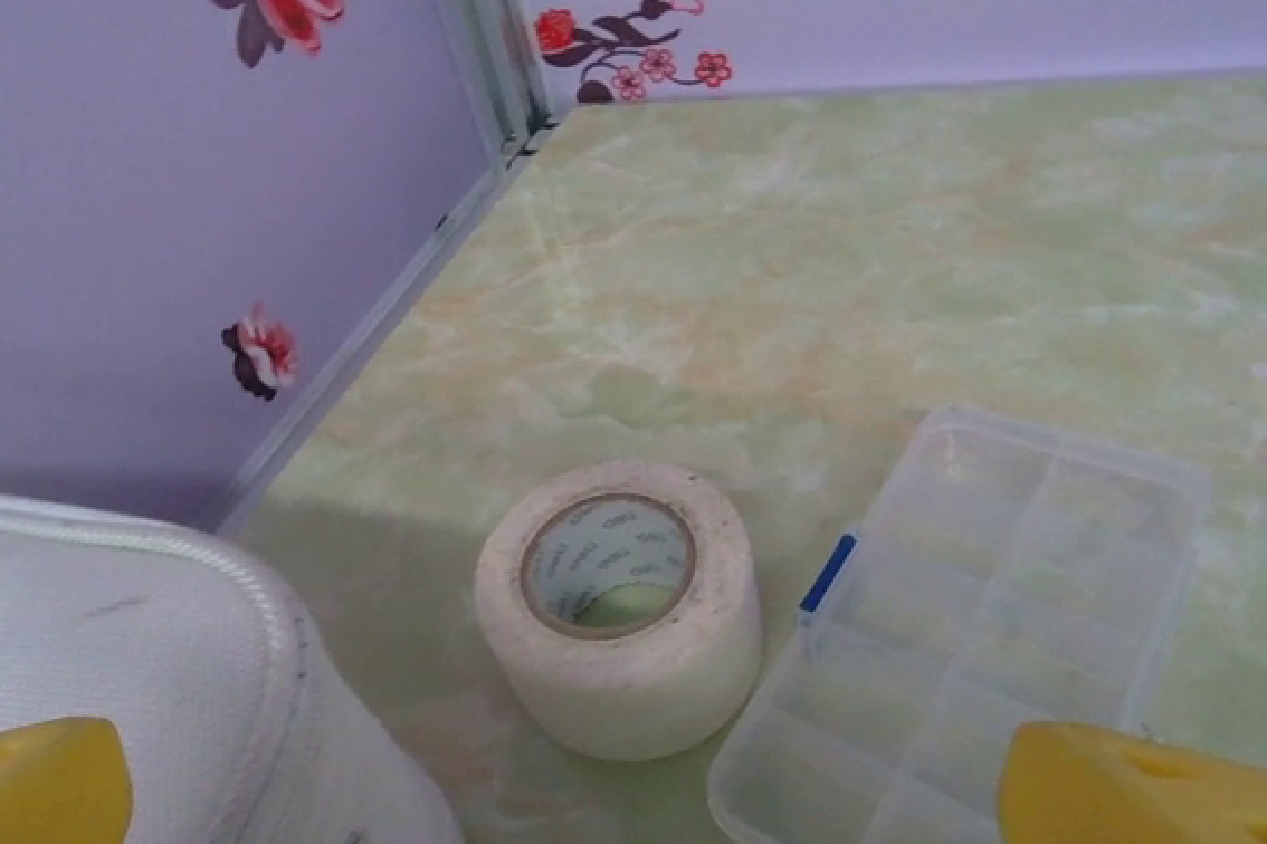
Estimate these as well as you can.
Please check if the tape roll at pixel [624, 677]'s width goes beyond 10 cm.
nope

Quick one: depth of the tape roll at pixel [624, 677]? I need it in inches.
7.3

